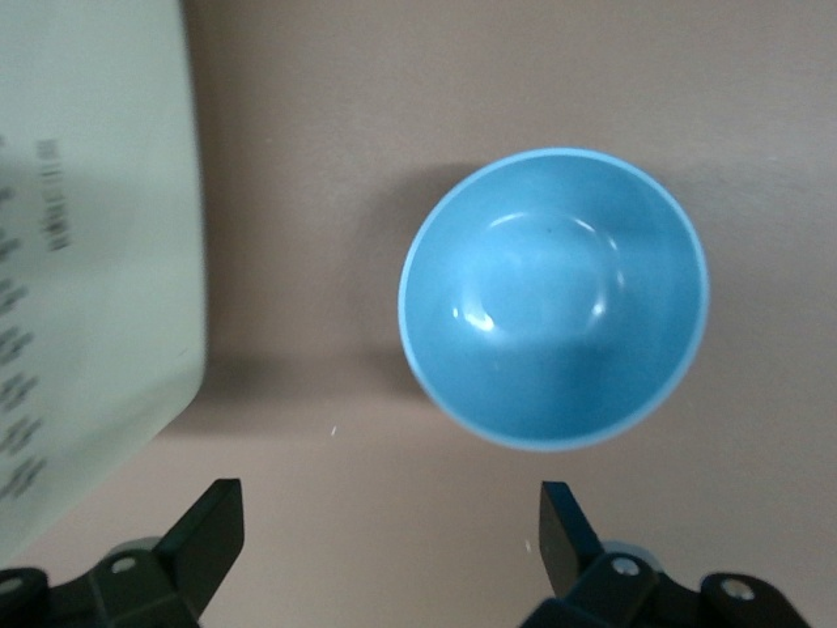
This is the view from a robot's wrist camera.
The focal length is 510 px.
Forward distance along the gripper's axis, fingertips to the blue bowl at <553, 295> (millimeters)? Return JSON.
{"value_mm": 103}
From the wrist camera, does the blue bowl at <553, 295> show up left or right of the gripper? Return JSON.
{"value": "right"}
